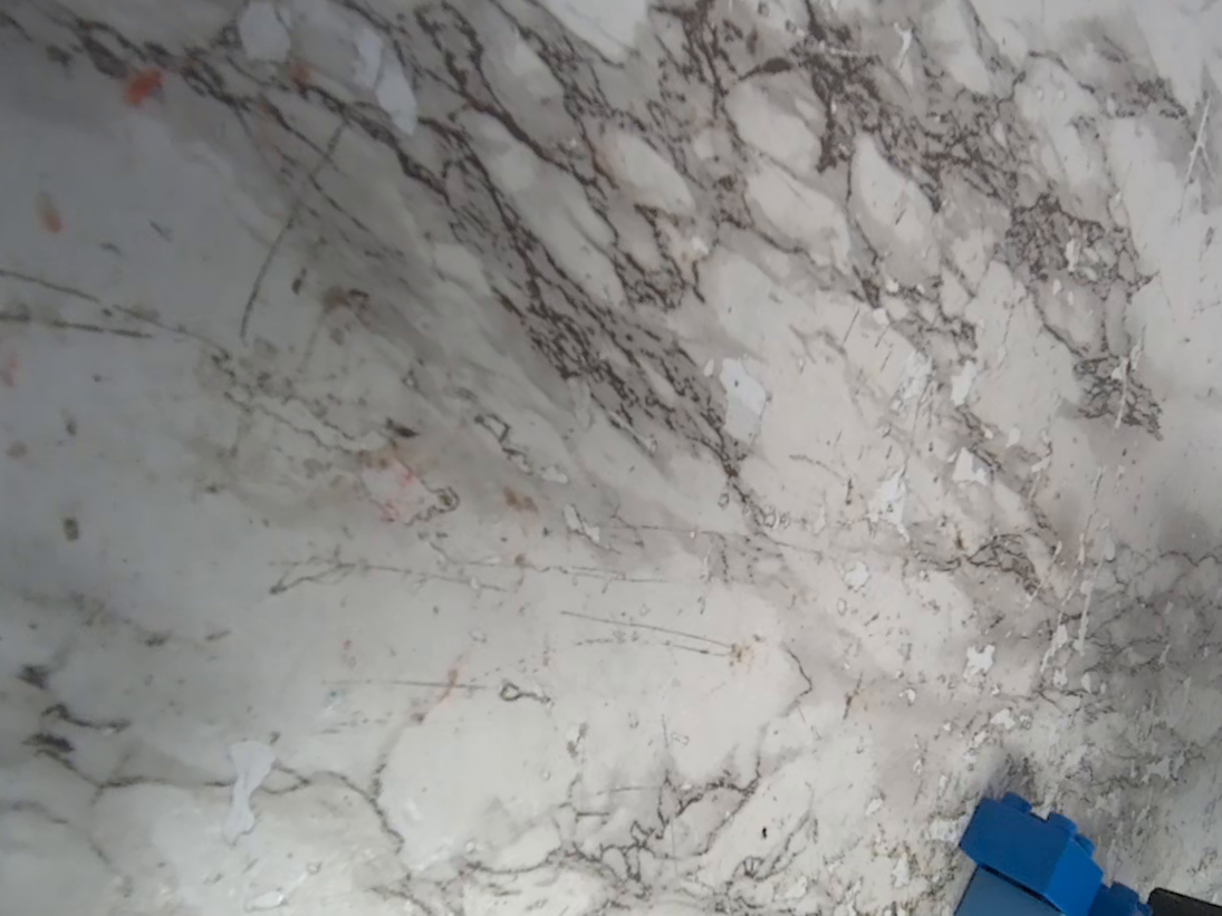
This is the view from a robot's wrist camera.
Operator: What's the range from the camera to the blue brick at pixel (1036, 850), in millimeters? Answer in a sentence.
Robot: From where the picture was taken, the blue brick at pixel (1036, 850) is about 241 millimeters away.
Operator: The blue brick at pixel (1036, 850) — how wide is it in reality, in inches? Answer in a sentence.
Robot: In reality, the blue brick at pixel (1036, 850) is 1.0 inches wide.
